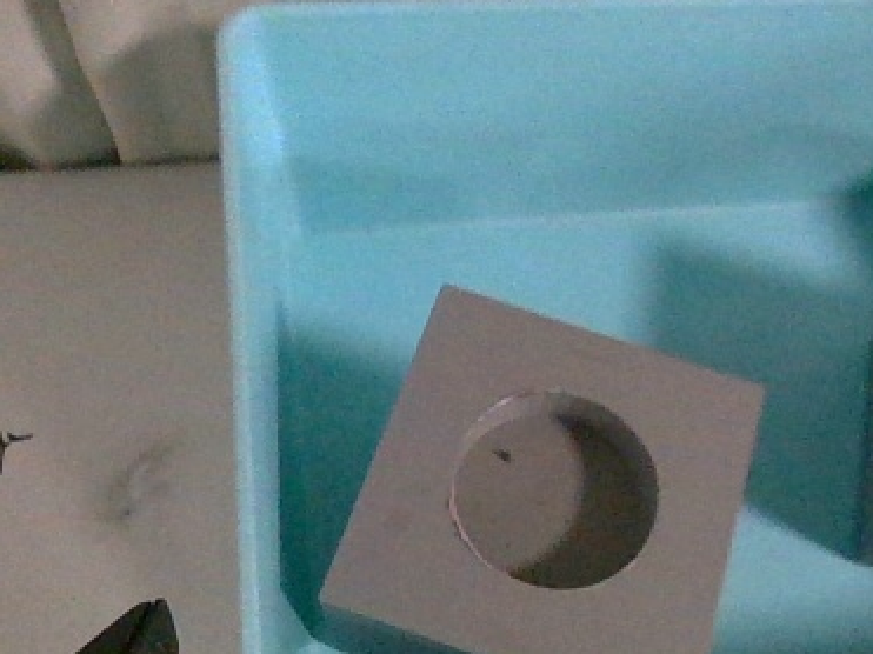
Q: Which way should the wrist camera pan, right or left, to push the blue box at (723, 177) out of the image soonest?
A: left
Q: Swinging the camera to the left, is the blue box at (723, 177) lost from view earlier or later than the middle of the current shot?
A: earlier
